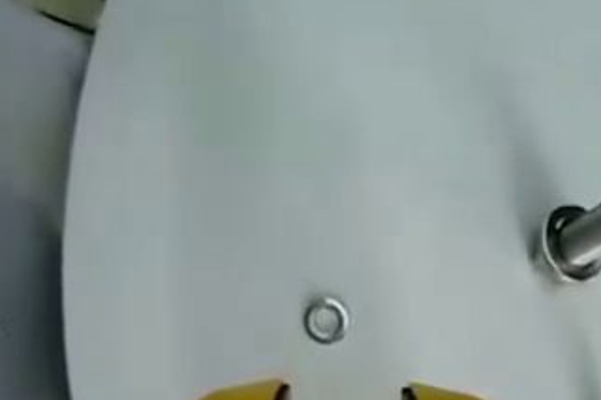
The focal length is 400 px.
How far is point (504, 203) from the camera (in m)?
0.17
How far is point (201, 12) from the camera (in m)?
0.22
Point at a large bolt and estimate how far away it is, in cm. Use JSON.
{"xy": [596, 231], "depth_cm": 12.2}
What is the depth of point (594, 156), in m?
0.18
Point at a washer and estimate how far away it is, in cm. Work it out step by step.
Location: (327, 316)
Edge pixels: (304, 312), (349, 327)
Apparent size = √((349 − 304)² + (327 − 312)²) = 47 px
Actual size ≈ 1.9 cm
Distance = focal length × actual size / apparent size = 400 × 1.9 / 47 = 16.2 cm
